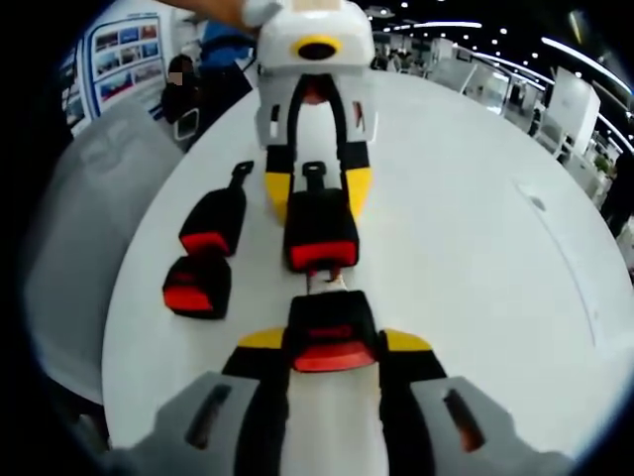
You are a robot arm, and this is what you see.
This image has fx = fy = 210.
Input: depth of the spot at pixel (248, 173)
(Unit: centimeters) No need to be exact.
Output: Approximately 24 centimeters
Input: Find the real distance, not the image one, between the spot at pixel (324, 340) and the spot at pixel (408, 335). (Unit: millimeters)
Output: Approximately 45 millimeters
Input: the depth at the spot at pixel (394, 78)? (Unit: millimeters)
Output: Approximately 848 millimeters
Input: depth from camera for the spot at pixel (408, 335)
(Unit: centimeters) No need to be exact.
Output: Approximately 10 centimeters
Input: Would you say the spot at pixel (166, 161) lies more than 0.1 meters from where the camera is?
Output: Yes
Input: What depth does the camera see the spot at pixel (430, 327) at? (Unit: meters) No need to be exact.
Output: Approximately 0.13 meters
